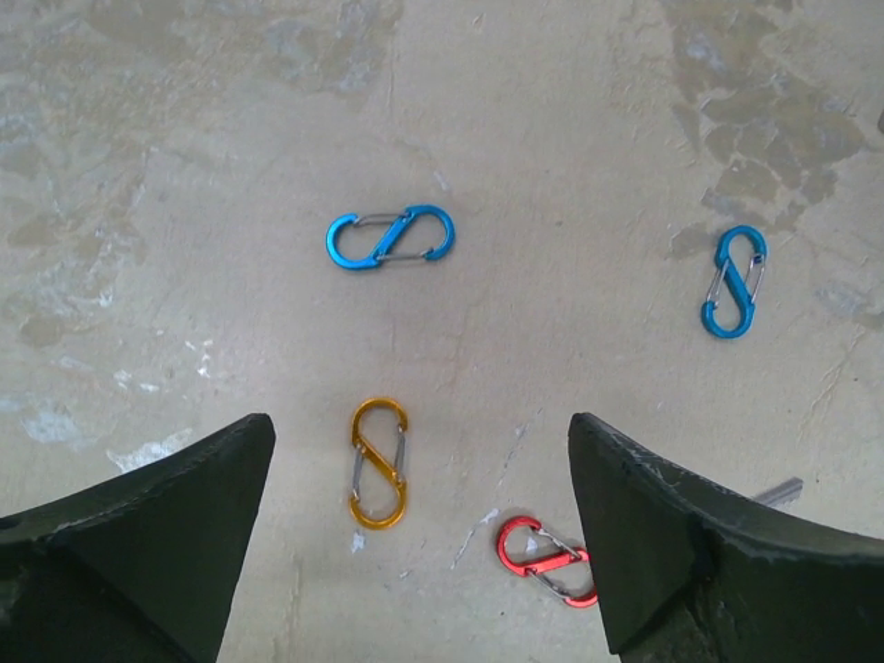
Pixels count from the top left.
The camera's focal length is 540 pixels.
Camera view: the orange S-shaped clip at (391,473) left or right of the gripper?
left
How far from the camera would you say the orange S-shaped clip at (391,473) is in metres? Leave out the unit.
0.215
